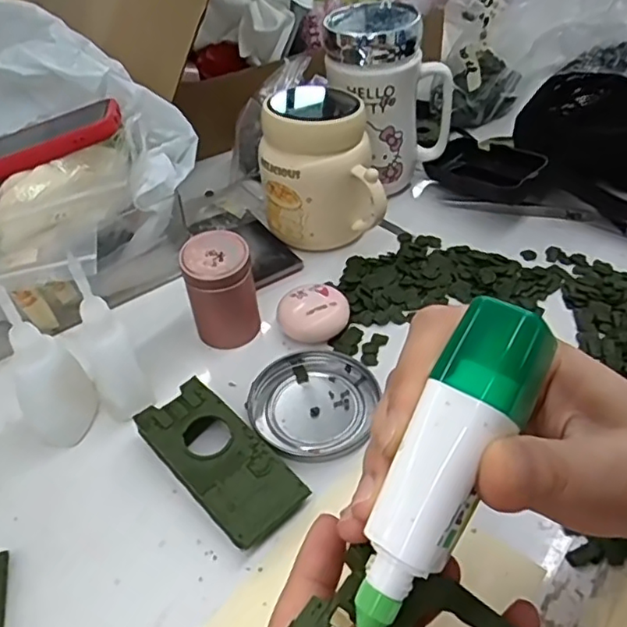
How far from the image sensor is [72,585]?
0.30 meters

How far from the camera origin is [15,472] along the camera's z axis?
0.35 meters

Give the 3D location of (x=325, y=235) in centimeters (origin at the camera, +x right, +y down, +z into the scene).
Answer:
(0.9, -6.0, 46.9)

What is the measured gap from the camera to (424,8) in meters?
0.65

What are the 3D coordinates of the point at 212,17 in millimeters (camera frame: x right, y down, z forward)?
(-94, -275, 560)

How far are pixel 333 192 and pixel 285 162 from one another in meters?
0.04

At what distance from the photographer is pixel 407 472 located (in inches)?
6.34

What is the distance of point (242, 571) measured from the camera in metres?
0.30

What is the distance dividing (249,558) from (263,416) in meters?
0.09

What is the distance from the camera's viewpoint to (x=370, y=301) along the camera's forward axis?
1.416 ft

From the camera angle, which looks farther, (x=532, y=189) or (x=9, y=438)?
(x=532, y=189)

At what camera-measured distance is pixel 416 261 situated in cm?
46.2

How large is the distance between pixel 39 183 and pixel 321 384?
22.1 centimetres

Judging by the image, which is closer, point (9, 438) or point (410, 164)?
point (9, 438)

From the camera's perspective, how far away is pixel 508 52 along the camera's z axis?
0.66 metres

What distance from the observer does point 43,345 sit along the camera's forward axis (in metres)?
0.33

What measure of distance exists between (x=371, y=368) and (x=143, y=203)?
197 mm

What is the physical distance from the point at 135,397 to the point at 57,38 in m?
0.31

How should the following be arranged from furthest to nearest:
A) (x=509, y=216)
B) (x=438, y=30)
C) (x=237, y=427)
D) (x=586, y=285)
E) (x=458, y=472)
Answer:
1. (x=438, y=30)
2. (x=509, y=216)
3. (x=586, y=285)
4. (x=237, y=427)
5. (x=458, y=472)

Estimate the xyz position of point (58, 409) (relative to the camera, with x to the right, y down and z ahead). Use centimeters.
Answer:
(-14.5, 5.5, 34.2)

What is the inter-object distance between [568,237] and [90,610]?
42.2 centimetres

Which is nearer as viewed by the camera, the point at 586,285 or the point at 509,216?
the point at 586,285

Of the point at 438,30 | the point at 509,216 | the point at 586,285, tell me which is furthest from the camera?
the point at 438,30
